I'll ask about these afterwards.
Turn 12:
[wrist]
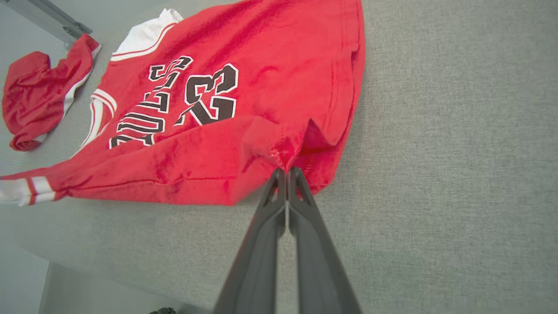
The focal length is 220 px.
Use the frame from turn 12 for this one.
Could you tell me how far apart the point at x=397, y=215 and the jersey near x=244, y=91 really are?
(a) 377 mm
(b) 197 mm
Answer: b
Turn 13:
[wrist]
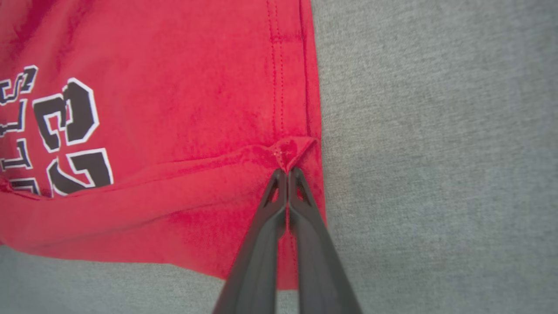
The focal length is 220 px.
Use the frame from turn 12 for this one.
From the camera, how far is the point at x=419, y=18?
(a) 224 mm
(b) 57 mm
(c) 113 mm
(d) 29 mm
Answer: a
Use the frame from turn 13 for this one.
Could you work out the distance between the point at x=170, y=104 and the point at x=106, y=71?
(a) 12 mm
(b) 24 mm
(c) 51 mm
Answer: c
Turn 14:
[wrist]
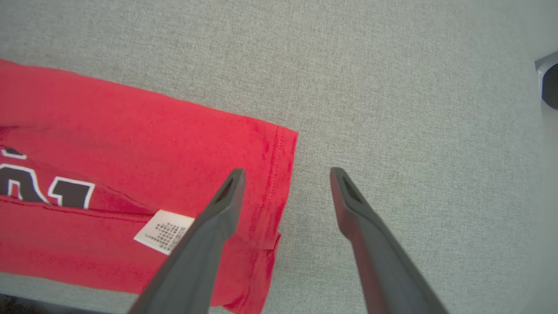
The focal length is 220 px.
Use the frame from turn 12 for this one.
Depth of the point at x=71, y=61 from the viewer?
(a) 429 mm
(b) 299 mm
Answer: a
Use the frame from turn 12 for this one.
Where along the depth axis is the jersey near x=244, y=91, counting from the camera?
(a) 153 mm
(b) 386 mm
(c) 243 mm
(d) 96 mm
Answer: c
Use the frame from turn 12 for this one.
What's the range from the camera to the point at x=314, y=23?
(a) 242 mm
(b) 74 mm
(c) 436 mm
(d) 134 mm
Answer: a
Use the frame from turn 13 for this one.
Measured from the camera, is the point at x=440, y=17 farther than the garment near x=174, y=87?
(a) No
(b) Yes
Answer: a
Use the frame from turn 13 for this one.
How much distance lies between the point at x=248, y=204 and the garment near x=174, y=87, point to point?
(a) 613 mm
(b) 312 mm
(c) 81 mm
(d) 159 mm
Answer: c
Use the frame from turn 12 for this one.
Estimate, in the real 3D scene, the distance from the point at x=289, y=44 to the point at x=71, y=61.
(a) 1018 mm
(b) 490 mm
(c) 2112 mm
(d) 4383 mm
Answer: b
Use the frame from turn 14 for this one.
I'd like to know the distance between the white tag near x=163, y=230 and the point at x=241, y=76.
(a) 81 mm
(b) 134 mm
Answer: b
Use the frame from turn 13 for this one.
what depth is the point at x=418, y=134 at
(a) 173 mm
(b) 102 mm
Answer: b
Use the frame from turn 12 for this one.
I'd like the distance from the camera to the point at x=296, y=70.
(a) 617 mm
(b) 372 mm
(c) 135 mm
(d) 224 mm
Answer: d
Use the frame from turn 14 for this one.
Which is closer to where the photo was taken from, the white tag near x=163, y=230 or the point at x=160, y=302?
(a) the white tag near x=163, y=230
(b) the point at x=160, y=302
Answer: b
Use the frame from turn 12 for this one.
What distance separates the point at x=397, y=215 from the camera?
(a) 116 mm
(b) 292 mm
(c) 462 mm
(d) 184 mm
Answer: d
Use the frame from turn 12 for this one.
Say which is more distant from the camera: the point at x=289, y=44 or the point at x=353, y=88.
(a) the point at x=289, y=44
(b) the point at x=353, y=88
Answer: a
